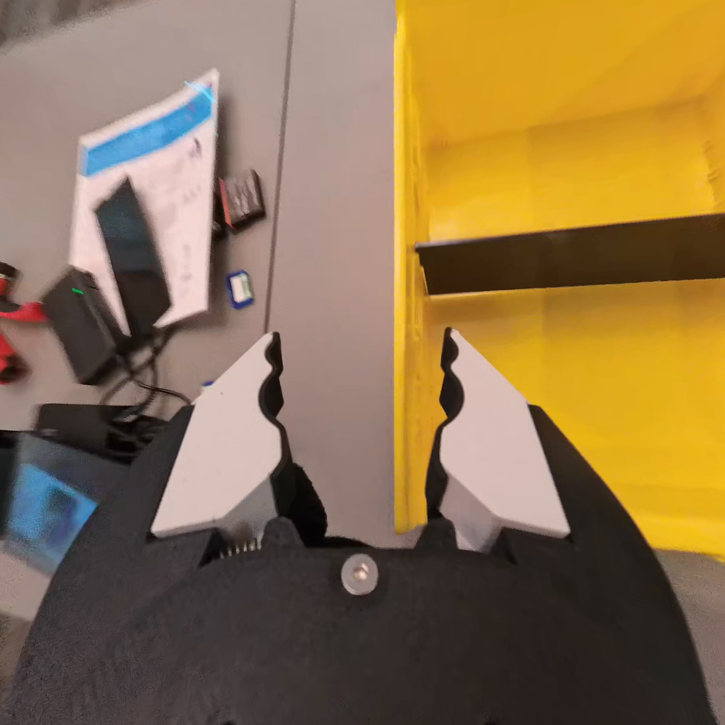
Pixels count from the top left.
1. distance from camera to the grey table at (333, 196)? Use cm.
About 27.9 centimetres.
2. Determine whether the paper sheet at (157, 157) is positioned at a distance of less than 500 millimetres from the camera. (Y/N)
Y
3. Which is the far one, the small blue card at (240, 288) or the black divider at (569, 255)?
The small blue card is deeper.
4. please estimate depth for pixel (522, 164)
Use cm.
About 23.2 centimetres.
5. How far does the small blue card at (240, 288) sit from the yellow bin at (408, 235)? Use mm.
It comes to 199 millimetres.
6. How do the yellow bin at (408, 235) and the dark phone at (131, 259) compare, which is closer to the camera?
I'd say the yellow bin.
